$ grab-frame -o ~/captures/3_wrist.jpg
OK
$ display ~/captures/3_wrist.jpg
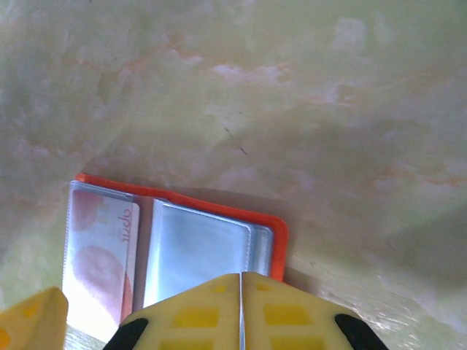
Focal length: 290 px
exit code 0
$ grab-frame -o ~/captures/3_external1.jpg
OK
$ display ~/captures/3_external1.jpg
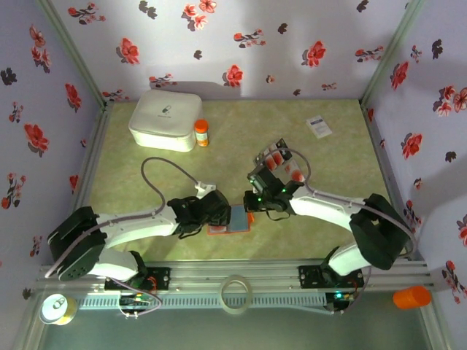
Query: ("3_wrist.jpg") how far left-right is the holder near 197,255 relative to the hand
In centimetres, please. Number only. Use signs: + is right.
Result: -2.2
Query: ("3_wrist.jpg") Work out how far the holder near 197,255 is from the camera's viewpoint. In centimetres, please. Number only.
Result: 14.7
